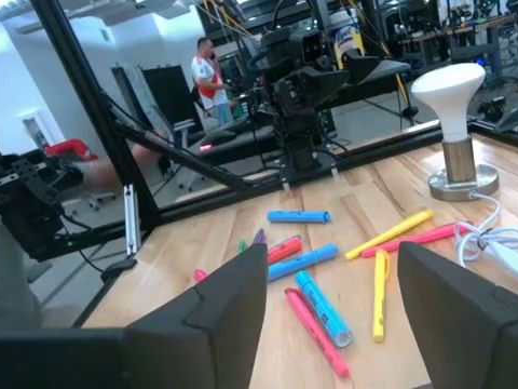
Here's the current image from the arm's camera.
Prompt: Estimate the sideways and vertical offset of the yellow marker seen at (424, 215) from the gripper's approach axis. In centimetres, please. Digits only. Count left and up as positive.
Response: [-15.3, -13.2]

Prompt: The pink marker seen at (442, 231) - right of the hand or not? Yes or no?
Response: Yes

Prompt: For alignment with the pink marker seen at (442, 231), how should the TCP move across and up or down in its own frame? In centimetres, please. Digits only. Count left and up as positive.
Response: [-15.9, -13.2]

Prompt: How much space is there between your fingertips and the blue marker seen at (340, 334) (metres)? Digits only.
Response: 0.225

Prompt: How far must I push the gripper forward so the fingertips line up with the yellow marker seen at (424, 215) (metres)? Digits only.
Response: 0.335

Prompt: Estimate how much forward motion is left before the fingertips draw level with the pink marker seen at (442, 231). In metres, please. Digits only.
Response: 0.284

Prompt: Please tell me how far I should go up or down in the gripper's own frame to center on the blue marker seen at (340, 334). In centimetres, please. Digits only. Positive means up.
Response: -16.6

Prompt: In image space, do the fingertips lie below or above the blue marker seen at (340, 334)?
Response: Above

